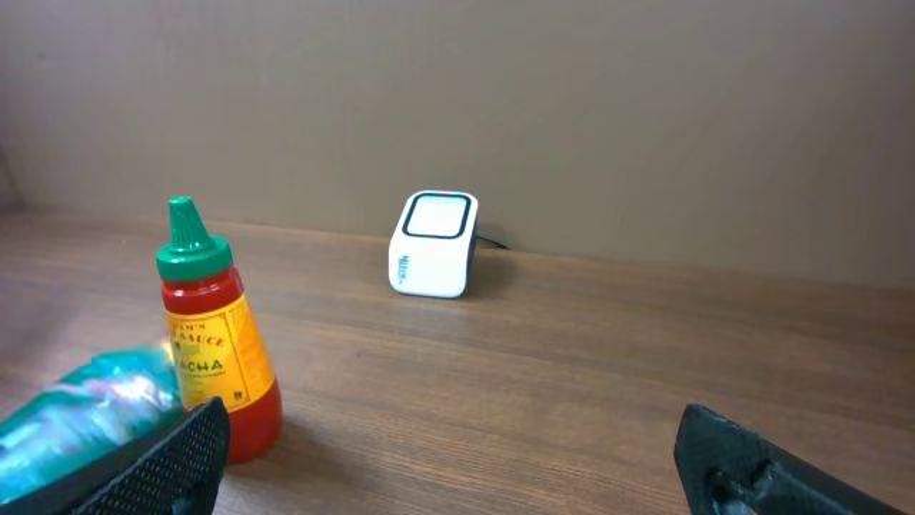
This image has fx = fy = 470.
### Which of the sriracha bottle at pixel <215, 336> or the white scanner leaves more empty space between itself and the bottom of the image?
the white scanner

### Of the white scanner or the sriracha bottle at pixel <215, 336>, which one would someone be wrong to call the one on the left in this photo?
the white scanner

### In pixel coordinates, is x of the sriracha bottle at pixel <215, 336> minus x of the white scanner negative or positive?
negative

